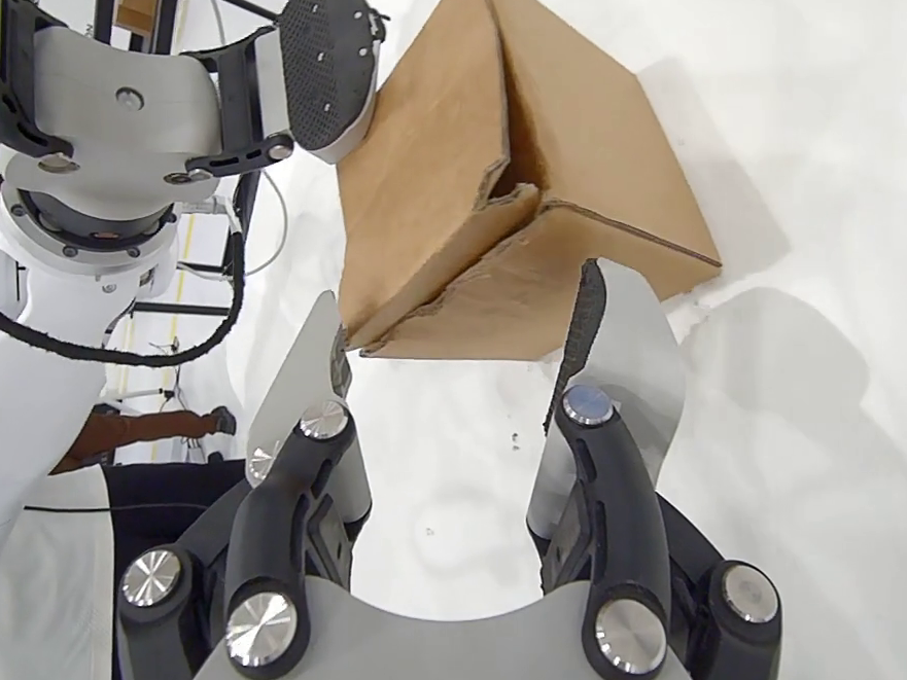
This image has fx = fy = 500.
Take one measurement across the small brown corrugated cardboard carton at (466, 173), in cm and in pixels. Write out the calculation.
Real span: about 10.6 cm
Opposite edges: (346, 227), (644, 94)
Apparent span = sqrt((644 - 346)^2 + (227 - 94)^2) = 326 px
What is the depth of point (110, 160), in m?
0.162
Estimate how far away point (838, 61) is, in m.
0.124
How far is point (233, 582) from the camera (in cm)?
6.2
